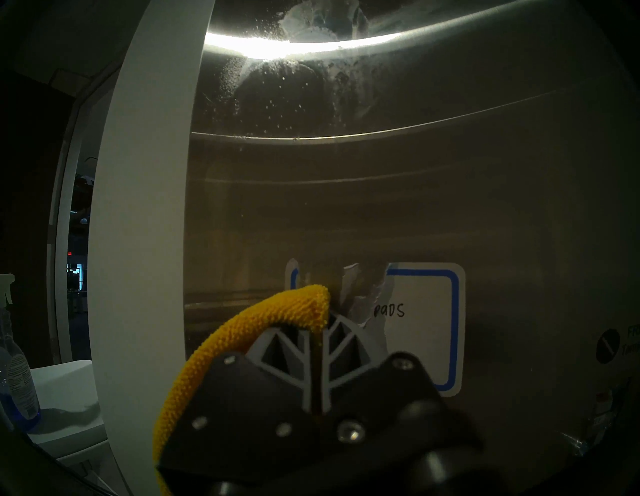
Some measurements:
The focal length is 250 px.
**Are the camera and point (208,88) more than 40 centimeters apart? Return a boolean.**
False

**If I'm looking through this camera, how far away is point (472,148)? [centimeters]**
10.3 centimeters.

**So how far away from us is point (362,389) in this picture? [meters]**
0.061 meters.

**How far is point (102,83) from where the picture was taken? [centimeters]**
111.1 centimeters.

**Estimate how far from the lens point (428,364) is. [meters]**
0.103 meters.

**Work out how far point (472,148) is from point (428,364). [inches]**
4.0 inches.

